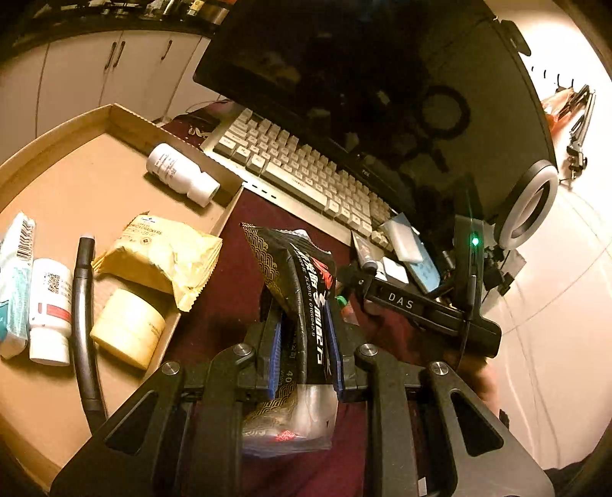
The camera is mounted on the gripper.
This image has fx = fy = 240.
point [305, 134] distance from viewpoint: 37.6 centimeters
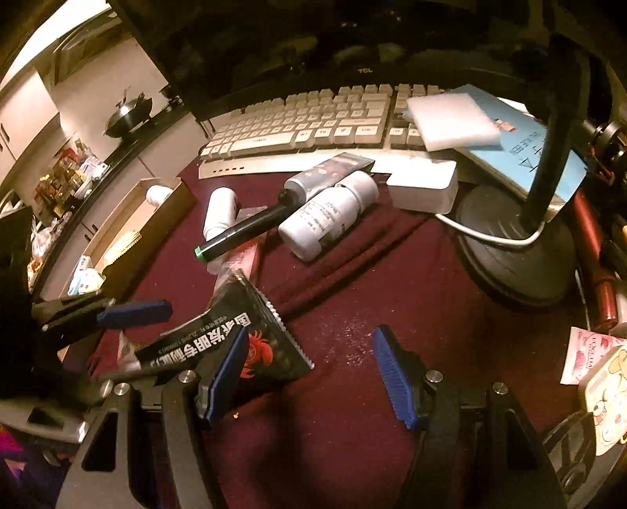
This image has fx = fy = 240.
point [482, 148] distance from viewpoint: 14.0 centimeters
